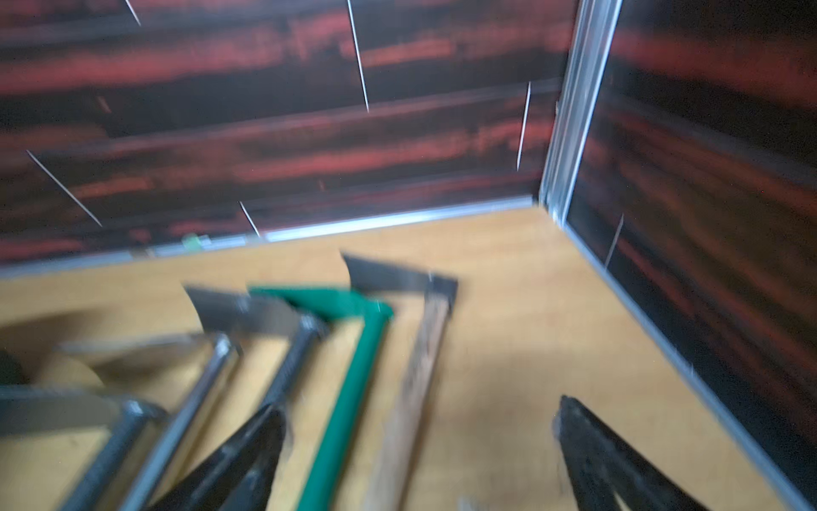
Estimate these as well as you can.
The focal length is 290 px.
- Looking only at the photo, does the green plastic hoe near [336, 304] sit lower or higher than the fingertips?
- higher
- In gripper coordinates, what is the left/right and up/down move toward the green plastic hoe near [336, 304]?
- left 3.2 in and down 3.5 in
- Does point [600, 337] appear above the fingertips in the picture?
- yes
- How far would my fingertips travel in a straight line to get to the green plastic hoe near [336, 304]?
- 8.5 in
